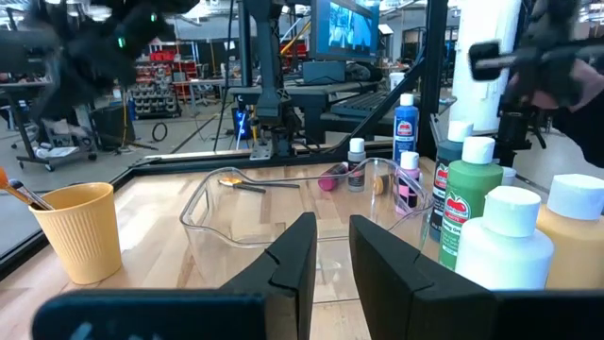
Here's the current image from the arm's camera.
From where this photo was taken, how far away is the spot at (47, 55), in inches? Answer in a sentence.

It's about 12 in away.

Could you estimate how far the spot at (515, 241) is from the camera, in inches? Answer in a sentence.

I'd estimate 7 in.

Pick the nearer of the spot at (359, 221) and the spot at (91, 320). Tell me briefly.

Should be the spot at (91, 320).

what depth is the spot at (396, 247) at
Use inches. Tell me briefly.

Close to 3 in.

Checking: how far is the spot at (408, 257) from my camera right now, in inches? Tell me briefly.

Roughly 3 in.

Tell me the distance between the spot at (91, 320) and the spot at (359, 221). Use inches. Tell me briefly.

3 in

